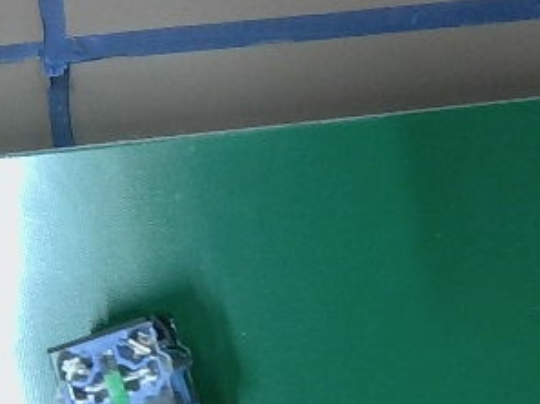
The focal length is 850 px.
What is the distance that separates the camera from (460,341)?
0.882 feet

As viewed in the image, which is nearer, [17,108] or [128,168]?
[128,168]

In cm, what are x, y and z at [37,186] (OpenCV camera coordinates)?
(-7.6, -0.5, 28.3)

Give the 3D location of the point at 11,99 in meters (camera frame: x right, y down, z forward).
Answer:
(-0.104, -0.041, 0.354)

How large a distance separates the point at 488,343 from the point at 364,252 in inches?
1.97

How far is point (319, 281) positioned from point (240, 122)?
96 mm

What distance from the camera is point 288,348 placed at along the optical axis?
10.79 inches

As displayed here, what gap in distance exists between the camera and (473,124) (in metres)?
0.27

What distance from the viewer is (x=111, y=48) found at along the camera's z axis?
35.0cm

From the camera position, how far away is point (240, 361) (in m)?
0.28

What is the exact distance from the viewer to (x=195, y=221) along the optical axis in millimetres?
277

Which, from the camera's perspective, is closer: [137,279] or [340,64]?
[137,279]

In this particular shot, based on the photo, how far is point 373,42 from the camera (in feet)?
1.12

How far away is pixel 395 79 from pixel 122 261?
0.13 metres

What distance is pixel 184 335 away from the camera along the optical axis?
277 mm

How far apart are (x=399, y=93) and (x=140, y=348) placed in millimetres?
148

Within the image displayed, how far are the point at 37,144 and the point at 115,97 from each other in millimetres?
37

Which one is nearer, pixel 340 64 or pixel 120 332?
pixel 120 332

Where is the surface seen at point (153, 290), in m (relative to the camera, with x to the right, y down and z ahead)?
(-0.038, 0.029, 0.279)

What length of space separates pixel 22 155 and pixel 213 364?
3.62 inches

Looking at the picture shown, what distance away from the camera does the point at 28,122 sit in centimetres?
35.3
